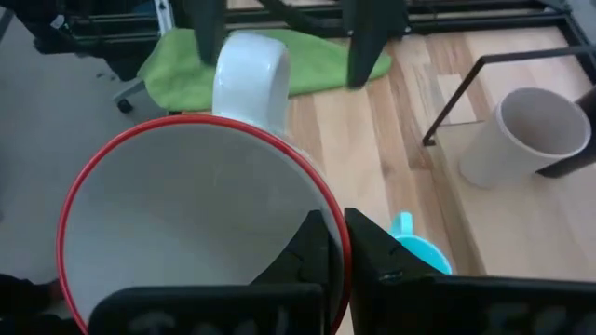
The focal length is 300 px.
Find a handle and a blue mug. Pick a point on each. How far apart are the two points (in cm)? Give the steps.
Handle: pixel (251, 84), depth ≈ 9.0 cm
Blue mug: pixel (435, 256), depth ≈ 32.8 cm
Difference in the image plane ≈ 20.3 cm
Depth difference = 32.8 - 9.0 = 23.8 cm
Distance = √(difference in the image plane² + depth difference²) = √(20.3² + 23.8²) = 31.3 cm
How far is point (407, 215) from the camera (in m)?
0.35
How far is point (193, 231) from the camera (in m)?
0.12
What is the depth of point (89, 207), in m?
0.10
